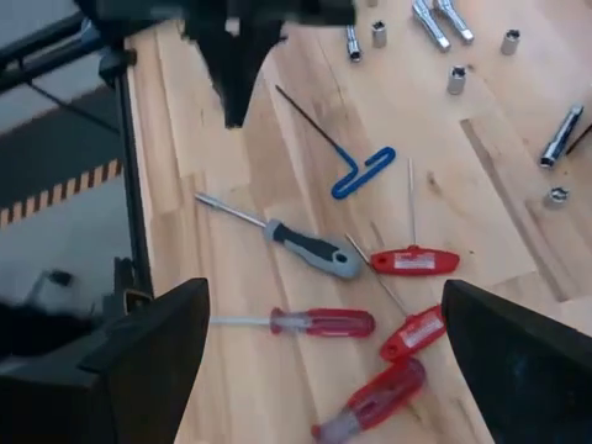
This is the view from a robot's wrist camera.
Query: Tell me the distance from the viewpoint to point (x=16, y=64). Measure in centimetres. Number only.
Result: 59.8
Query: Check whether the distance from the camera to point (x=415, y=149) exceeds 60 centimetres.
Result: No.
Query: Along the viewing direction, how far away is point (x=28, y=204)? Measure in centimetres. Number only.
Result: 156.8
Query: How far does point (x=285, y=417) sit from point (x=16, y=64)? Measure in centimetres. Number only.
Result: 63.8
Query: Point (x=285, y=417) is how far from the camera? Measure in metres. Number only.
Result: 0.350
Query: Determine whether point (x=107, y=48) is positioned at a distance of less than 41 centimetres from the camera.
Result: No.
